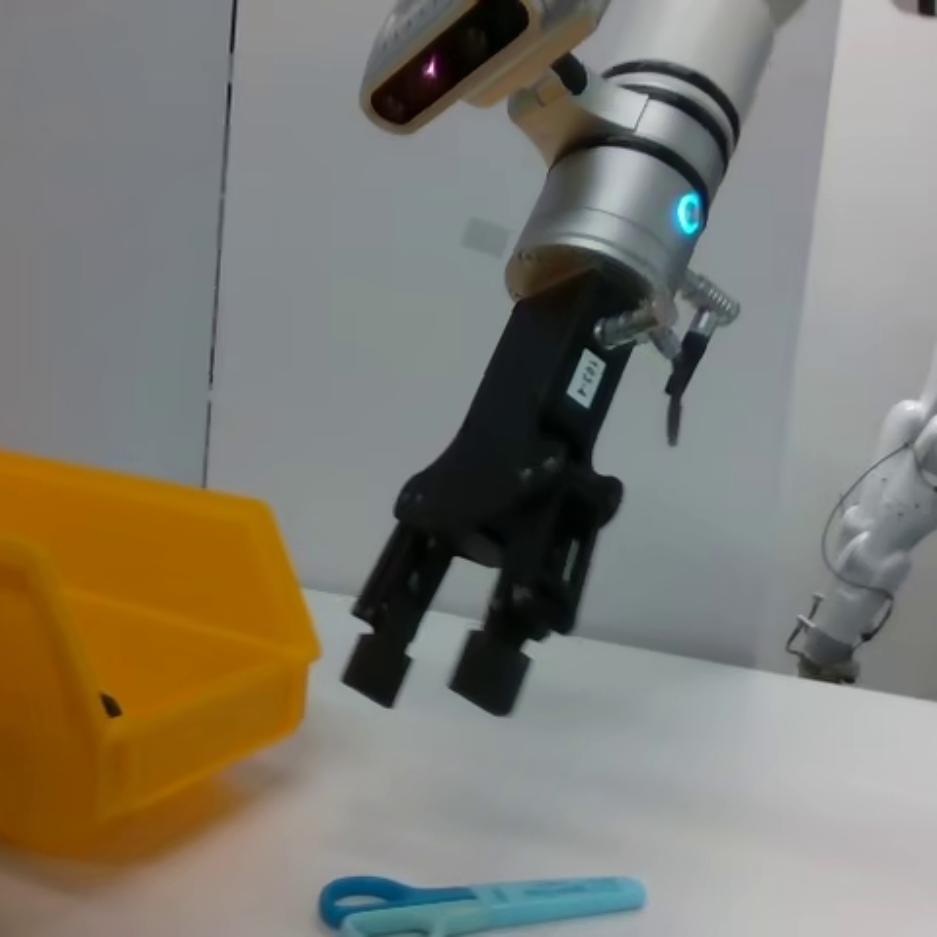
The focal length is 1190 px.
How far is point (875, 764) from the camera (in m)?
0.61
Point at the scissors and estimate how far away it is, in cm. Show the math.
Position in the image: (488, 902)
Endpoints: (319, 906), (643, 906)
Apparent size = 643 − 319 = 324 px
True size ≈ 12.3 cm
Distance = focal length × true size / apparent size = 1190 × 12.3 / 324 = 45.2 cm
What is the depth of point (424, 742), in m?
0.59
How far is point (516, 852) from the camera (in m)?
0.48
